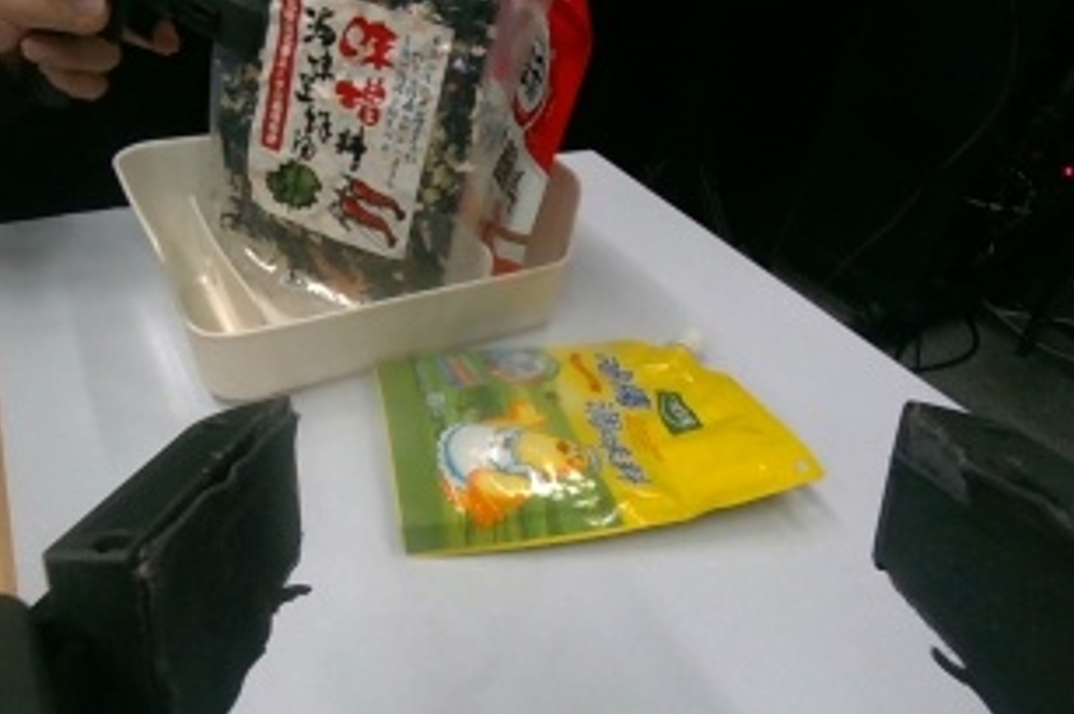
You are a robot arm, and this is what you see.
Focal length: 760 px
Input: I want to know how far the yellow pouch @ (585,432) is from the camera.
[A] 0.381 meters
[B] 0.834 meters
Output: A
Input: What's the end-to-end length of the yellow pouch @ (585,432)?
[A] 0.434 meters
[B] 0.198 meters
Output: B
